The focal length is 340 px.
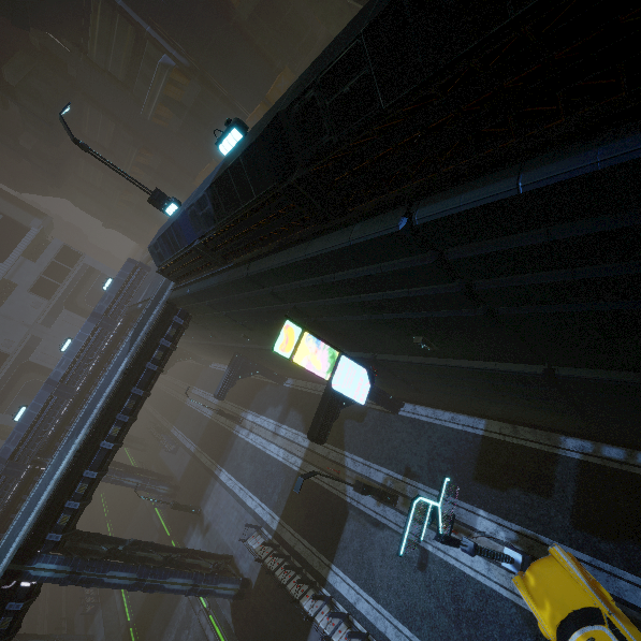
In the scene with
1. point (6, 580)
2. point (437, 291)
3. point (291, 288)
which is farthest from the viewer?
point (6, 580)

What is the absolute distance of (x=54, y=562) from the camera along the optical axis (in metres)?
15.0

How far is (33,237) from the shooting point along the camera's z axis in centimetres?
4540

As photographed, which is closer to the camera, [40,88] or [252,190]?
[252,190]

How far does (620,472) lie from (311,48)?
29.2 meters

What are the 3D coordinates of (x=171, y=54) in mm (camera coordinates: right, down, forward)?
(-9590, -17114, 21710)

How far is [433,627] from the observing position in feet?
42.0

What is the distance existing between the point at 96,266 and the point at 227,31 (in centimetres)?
4064

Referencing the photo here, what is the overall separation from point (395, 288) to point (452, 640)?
43.2ft

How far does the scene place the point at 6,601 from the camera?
563 inches

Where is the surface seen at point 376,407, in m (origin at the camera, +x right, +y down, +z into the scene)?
(3.21, 4.99, 19.89)

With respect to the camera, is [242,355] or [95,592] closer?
[242,355]

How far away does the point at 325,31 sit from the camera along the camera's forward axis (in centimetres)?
2357

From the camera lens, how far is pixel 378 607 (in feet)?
47.7

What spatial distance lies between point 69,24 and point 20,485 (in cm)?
3259

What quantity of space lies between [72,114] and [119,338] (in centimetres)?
2117

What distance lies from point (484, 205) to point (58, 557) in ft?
68.8

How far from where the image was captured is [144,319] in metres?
19.0

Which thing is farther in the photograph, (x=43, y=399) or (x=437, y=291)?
(x=43, y=399)

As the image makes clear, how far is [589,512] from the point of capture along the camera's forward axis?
442 inches

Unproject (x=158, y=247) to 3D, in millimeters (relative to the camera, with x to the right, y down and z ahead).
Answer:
(-6692, -3023, 14086)

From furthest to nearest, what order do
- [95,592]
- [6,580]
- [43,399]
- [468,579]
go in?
[95,592] → [43,399] → [6,580] → [468,579]

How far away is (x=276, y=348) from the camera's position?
1133cm
